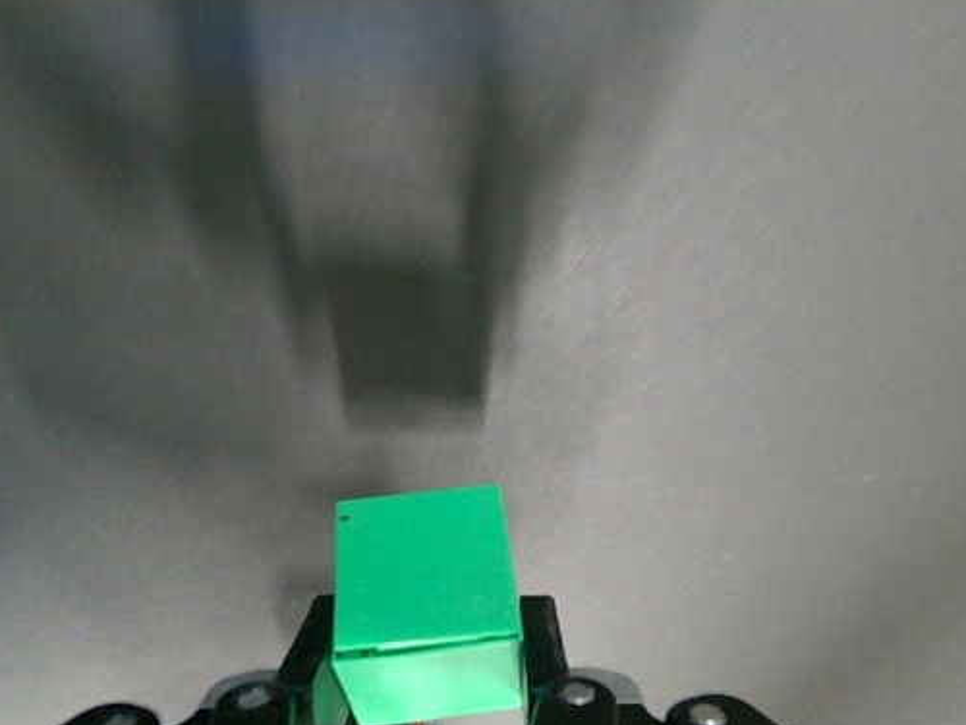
- How far does the camera sit from the green cube? [centimetres] Just the number.
= 13.6
- What's the actual width across the green cube? [centimetres] Just the number.
= 3.3
